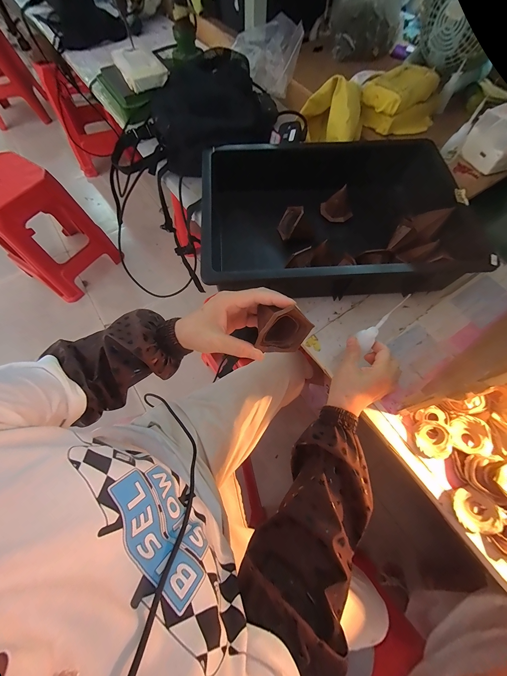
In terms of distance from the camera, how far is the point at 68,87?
122.6 centimetres

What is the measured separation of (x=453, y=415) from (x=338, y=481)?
20.6 cm

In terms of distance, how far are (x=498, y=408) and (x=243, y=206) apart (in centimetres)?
60.0

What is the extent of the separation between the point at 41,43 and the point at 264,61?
1.54 metres

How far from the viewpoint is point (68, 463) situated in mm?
205

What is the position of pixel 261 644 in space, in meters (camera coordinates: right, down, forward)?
(0.007, 0.263, 0.213)

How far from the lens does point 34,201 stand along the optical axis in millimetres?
938

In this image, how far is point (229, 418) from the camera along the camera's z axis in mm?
460

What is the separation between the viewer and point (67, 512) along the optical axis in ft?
0.60

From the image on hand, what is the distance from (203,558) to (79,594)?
102 millimetres

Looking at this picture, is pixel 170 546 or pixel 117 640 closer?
pixel 117 640

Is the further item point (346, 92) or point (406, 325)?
point (346, 92)

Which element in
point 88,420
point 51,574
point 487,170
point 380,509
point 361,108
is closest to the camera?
point 51,574

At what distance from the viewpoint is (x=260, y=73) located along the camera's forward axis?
66.5 centimetres

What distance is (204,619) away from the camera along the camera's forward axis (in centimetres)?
19.8

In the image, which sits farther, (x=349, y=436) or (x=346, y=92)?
(x=346, y=92)

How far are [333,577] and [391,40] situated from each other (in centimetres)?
118.8

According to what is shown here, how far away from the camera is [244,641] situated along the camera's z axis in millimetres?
211

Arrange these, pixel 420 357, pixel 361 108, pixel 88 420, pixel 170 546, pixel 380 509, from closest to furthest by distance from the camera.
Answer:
pixel 170 546 < pixel 88 420 < pixel 420 357 < pixel 361 108 < pixel 380 509

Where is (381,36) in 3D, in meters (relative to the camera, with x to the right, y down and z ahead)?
(0.340, -0.798, 0.655)

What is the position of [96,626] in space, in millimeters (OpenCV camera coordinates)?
(-103, 190, 163)

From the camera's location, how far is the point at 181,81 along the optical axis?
0.49 meters
